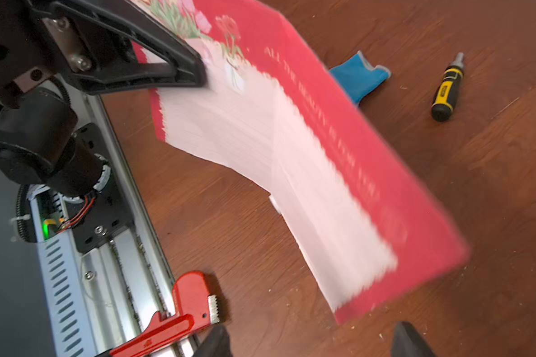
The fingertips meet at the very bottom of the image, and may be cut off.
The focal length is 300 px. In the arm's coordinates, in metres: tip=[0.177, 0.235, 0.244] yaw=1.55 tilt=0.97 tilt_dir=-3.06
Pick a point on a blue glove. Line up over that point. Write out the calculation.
Blue glove: at (357, 76)
Spot straight below the gripper: (341, 342)
Error right in the picture ≈ 0.041 m
Error up in the picture ≈ 0.329 m
Picture right, in the arm's axes = (cos(yaw), sin(yaw)) = (cos(1.55), sin(1.55)) = (0.021, 1.000)
Picture up, in the arm's axes = (-sin(yaw), cos(yaw)) = (-1.000, 0.021)
Move = error right · picture right + error up · picture up = 0.041 · (0.021, 1.000) + 0.329 · (-1.000, 0.021) = (-0.328, 0.048) m
New position = tip + move = (0.177, 0.235) + (-0.328, 0.048) = (-0.151, 0.283) m
Distance to move = √((-0.328)² + 0.048²) = 0.331 m
Lined up before moving (within 0.02 m)? 0.331 ≥ 0.02, so no
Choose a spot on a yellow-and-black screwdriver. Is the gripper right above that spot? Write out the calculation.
Yellow-and-black screwdriver: at (447, 92)
Spot straight below the gripper: (341, 342)
Error right in the picture ≈ 0.154 m
Error up in the picture ≈ 0.269 m
Picture right, in the arm's axes = (cos(yaw), sin(yaw)) = (cos(1.55), sin(1.55)) = (0.021, 1.000)
Picture up, in the arm's axes = (-sin(yaw), cos(yaw)) = (-1.000, 0.021)
Move = error right · picture right + error up · picture up = 0.154 · (0.021, 1.000) + 0.269 · (-1.000, 0.021) = (-0.266, 0.160) m
New position = tip + move = (0.177, 0.235) + (-0.266, 0.160) = (-0.089, 0.395) m
Distance to move = √((-0.266)² + 0.160²) = 0.310 m
Lined up (within 0.02 m)? 0.310 ≥ 0.02, so no
